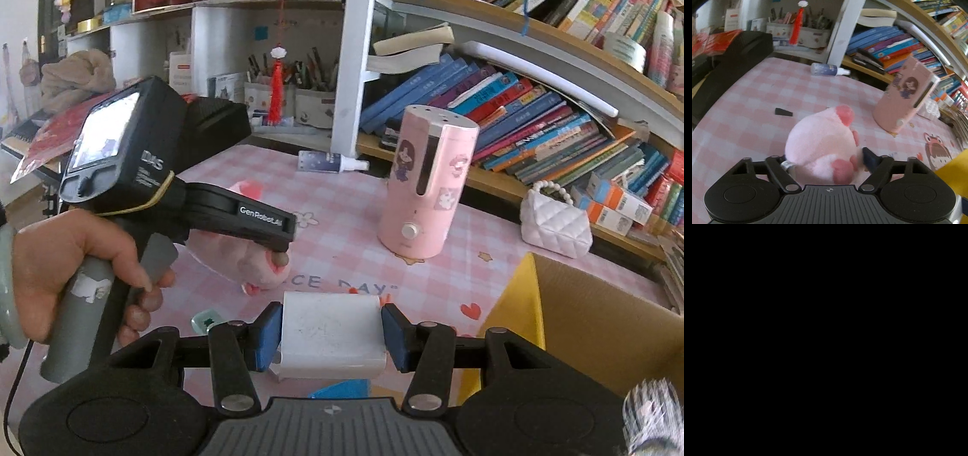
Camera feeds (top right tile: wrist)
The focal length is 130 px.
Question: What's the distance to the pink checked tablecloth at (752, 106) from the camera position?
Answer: 20.5 cm

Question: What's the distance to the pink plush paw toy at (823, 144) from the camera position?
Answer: 10.3 cm

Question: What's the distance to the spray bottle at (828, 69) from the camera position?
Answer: 33.8 cm

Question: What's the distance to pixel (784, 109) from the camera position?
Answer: 22.5 cm

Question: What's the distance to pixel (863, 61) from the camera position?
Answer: 39.4 cm

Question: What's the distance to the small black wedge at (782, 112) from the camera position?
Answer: 21.9 cm

